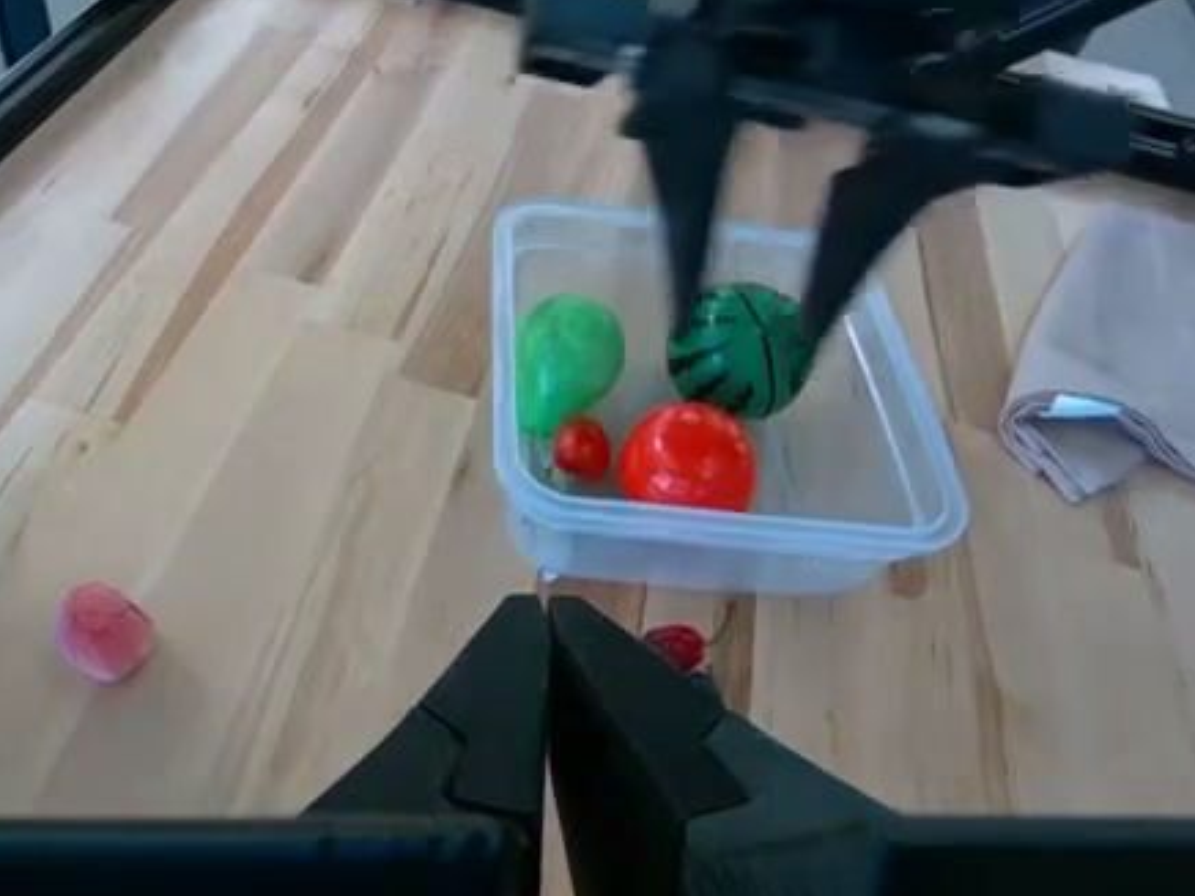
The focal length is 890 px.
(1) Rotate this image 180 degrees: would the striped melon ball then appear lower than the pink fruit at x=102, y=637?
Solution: yes
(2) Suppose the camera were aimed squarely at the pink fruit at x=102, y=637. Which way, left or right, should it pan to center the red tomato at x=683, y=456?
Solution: right
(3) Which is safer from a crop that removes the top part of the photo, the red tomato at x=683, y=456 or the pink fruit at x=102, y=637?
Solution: the pink fruit
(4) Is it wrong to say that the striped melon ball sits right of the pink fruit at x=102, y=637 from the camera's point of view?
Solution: no
